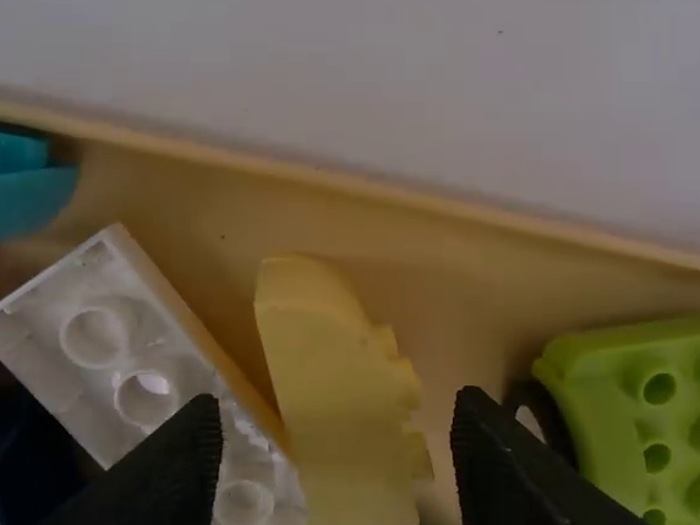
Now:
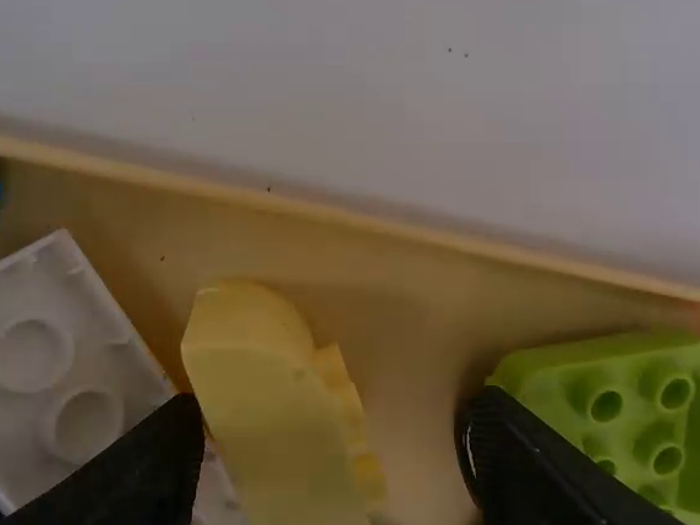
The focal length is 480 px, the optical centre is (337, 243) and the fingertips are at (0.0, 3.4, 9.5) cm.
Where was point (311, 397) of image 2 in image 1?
[373, 367]
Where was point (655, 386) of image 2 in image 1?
out of view
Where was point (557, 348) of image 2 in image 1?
[605, 331]
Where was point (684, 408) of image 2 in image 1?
out of view
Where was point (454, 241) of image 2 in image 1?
[504, 218]
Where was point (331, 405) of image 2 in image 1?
[390, 377]
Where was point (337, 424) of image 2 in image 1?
[394, 398]
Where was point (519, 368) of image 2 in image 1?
[567, 351]
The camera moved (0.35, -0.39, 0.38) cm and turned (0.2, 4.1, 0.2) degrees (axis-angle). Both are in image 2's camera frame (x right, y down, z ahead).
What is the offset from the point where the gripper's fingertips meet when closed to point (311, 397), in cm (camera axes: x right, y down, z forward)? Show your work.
Match in image 1: (373, 367)
Lens distortion: small
Without the rotation = (373, 367) rotated by (-0.2, -4.1, -0.2) degrees = (339, 368)
Shift in y = 368 − 397 = -29 px
Pixels from centre = 368 − 243 = 125 px
Depth = (focal length × move down − pixels from centre × move ahead) / shift = (480 × (-0.39) − 125 × 0.38) / (-29) = (-187.2 − 47.5) / (-29) = -234.7 / (-29) = 8.1 cm
Right of the camera = (x − centre x) × depth / focal length = (311 − 337) × 8.1 / 480 = -0.4 cm
Down from the camera = (y − centre y) × depth / focal length = (397 − 243) × 8.1 / 480 = 2.6 cm
From the fingertips = (right, down, depth) − fingertips = (-0.4, 2.6, 8.1) − (0.0, 3.4, 9.5) = (-0.4, -0.8, -1.4) cm
Between the fingers? maybe
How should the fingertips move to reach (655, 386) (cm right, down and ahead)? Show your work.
Match in image 1: out of view, so can't triangulate
Estimated depth ≈ 10.3 cm
Right of the camera = (x − centre x) × depth / focal length = (655 − 337) × 10.3 / 480 = 6.8 cm
Down from the camera = (y − centre y) × depth / focal length = (386 − 243) × 10.3 / 480 = 3.1 cm
From the fingertips = (right, down, depth) − fingertips = (6.8, 3.1, 10.3) − (0.0, 3.4, 9.5) = (6.8, -0.3, 0.8) cm
Between the fingers? no
